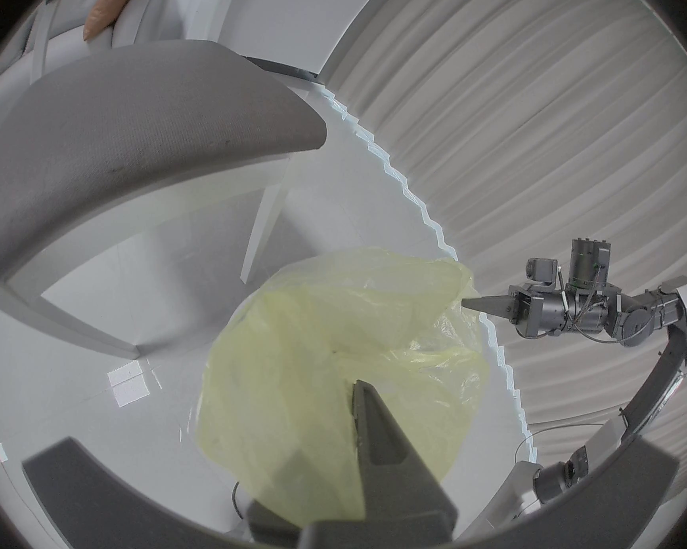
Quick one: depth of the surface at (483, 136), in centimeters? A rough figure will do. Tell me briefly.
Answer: The surface at (483, 136) has a depth from the camera of 88 centimeters.
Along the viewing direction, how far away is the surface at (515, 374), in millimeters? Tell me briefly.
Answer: From the viewpoint of this photo, the surface at (515, 374) is 1079 millimeters away.
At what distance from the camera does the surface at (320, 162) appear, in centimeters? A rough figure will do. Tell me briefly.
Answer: The camera sees the surface at (320, 162) at a depth of 94 centimeters.
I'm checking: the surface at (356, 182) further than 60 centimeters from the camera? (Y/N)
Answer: Y.
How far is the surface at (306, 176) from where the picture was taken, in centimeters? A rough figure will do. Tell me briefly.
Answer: The distance between the lens and the surface at (306, 176) is 84 centimeters.
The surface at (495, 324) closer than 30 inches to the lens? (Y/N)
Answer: N.
